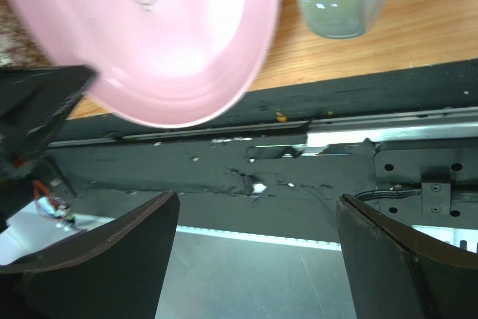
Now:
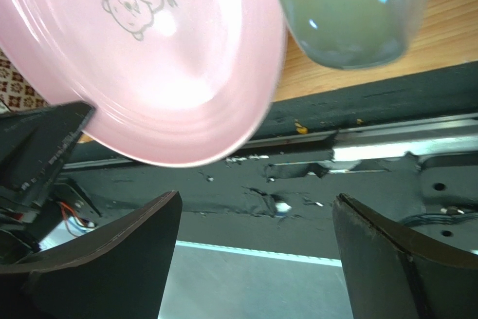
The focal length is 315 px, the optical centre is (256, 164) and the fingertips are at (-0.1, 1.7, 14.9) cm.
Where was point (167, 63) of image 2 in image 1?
[170, 34]
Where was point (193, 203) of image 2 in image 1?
[175, 183]
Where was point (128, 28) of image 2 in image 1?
out of view
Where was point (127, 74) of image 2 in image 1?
[131, 41]
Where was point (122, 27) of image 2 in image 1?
out of view
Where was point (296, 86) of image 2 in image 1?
[281, 77]
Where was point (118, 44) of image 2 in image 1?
[126, 13]
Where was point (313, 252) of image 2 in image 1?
[281, 232]
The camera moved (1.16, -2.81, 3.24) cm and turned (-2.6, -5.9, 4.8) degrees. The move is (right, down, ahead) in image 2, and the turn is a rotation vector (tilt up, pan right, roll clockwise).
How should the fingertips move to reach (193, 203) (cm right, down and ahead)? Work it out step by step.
Same point in image 1: (175, 183)
Lens distortion: small
With the camera's turn undone = (175, 183) rotated by (2.6, 5.9, -4.8) degrees = (210, 174)
Parallax in y = 174 − 203 = -29 px
Pixels from centre = 174 − 164 = 10 px
Depth = (focal length × move down − pixels from centre × move ahead) / parallax = (315 × (-2.81) − 10 × 3.24) / (-29) = (-885.15 − 32.4) / (-29) = -917.55 / (-29) = 31.6 cm
Right of the camera = (x − centre x) × depth / focal length = (193 − 256) × 31.6 / 315 = -6.3 cm
Down from the camera = (y − centre y) × depth / focal length = (203 − 164) × 31.6 / 315 = 3.9 cm
From the fingertips = (right, down, depth) − fingertips = (-6.3, 3.9, 31.6) − (-0.1, 1.7, 14.9) = (-6.2, 2.2, 16.7) cm
Between the fingers? no
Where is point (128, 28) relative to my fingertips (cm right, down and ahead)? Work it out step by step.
Same point in image 1: out of view, so can't triangulate
Depth ≈ 19.6 cm
Right of the camera = (x − centre x) × depth / focal length = (128 − 256) × 19.6 / 315 = -8.0 cm
Down from the camera = (y − centre y) × depth / focal length = (28 − 164) × 19.6 / 315 = -8.5 cm
From the fingertips = (right, down, depth) − fingertips = (-8.0, -8.5, 19.6) − (-0.1, 1.7, 14.9) = (-7.9, -10.2, 4.7) cm
Between the fingers? no
